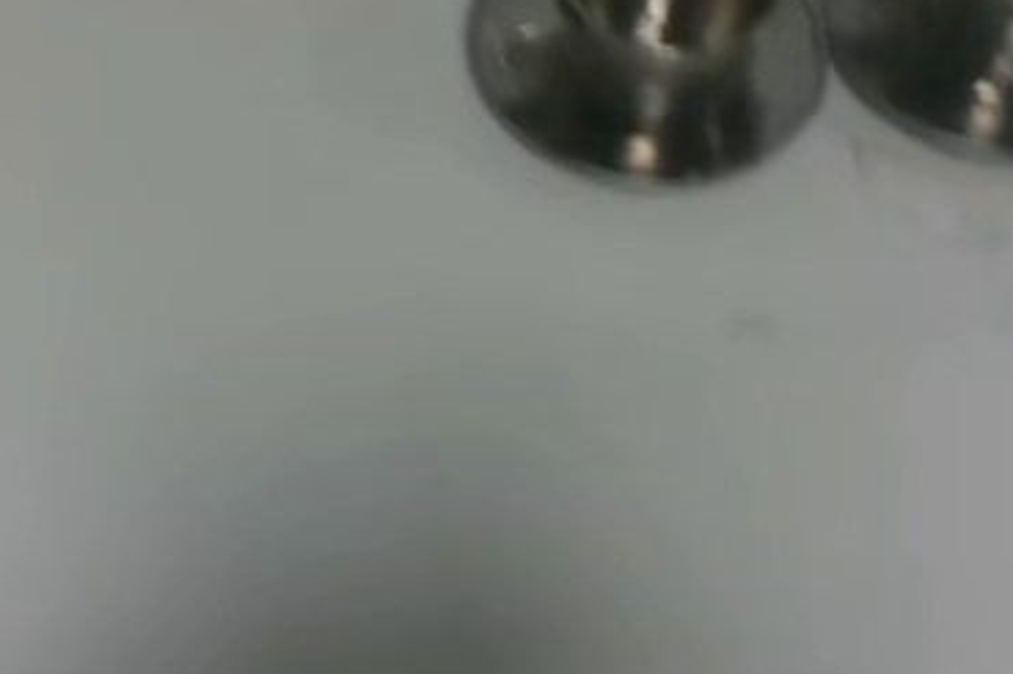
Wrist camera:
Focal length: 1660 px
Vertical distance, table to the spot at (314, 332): 0.0 centimeters
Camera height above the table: 34.9 centimeters
